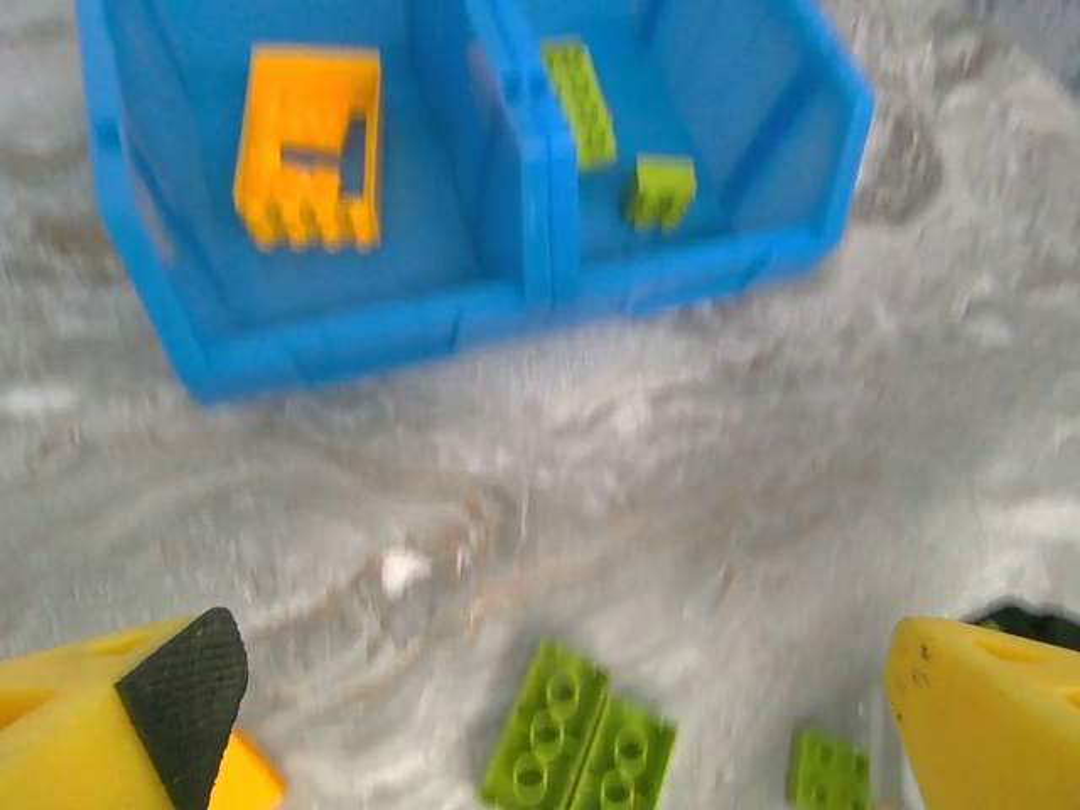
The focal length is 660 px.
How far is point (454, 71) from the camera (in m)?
0.308
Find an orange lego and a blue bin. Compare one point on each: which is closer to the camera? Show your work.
Orange lego: at (309, 93), depth ≈ 35.2 cm
Blue bin: at (503, 245), depth ≈ 29.5 cm
Compare the depths: 29.5 < 35.2
Answer: blue bin
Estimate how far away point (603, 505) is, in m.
0.316
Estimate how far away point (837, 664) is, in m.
0.306
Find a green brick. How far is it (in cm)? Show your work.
Position in the image: (537, 760)
Edge pixels: (509, 720), (588, 748)
Size in the image = √((588 - 509)² + (748 - 720)²) = 84 px
True size ≈ 3.3 cm
Distance from the camera = focal length · true size / size in the image = 660 · 3.3 / 84 = 25.9 cm
